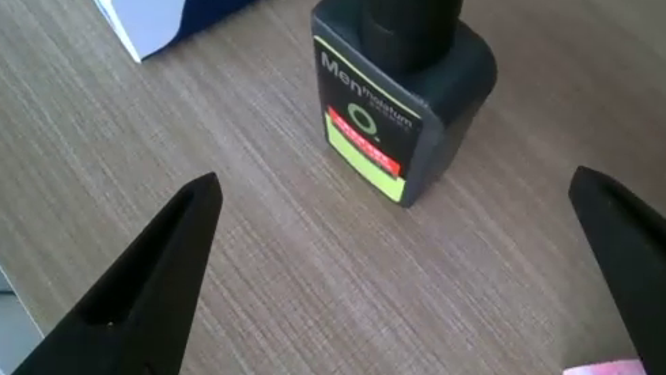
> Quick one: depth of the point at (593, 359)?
20.9 cm
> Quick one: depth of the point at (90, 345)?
7.0 cm
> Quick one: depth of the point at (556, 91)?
26.7 cm
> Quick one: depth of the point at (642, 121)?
25.8 cm
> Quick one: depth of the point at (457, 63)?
15.1 cm
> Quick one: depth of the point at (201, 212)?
10.7 cm
